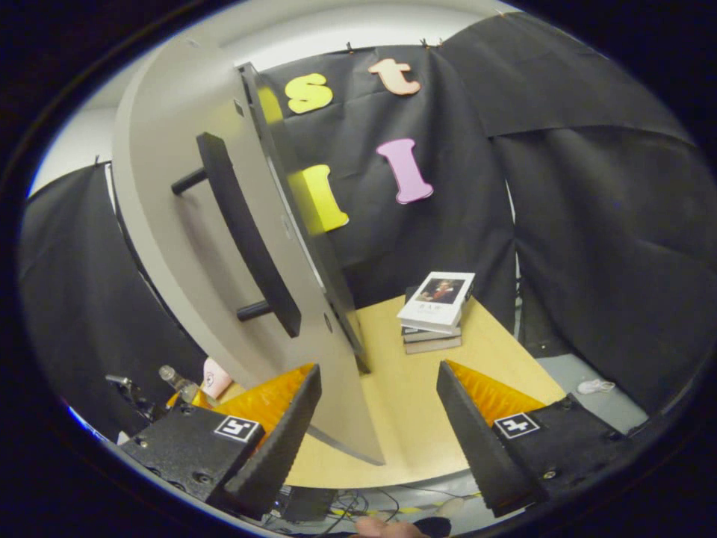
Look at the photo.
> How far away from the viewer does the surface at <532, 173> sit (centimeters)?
66 centimeters or so.
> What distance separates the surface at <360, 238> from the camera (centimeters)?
Roughly 89 centimeters from the viewpoint.
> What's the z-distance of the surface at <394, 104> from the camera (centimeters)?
It's roughly 71 centimeters from the lens.
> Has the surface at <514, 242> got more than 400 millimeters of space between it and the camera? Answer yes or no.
yes
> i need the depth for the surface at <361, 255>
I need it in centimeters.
It's 91 centimeters away.
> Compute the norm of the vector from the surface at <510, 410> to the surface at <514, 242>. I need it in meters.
Around 1.08 meters, point to point.
